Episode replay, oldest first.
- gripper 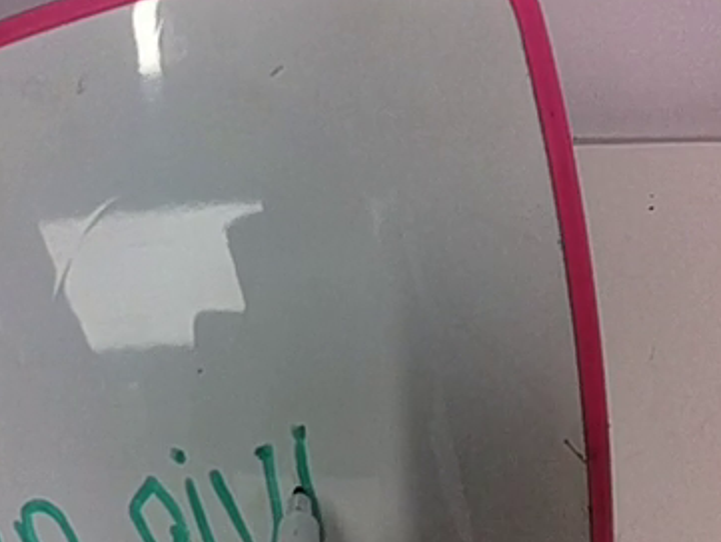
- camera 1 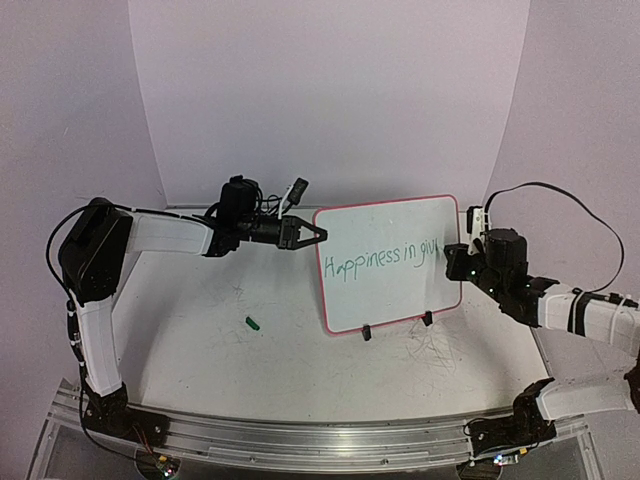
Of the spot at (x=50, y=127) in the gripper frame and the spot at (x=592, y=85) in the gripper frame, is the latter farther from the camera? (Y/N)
Y
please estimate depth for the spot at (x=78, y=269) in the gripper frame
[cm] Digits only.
13.9
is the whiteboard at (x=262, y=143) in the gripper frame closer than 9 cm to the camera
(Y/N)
N
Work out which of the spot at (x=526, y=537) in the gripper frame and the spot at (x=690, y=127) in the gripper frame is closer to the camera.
spot at (x=526, y=537) in the gripper frame
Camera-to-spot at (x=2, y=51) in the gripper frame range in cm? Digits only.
13.1
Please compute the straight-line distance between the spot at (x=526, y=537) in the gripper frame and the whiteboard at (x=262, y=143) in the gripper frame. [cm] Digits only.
10.7
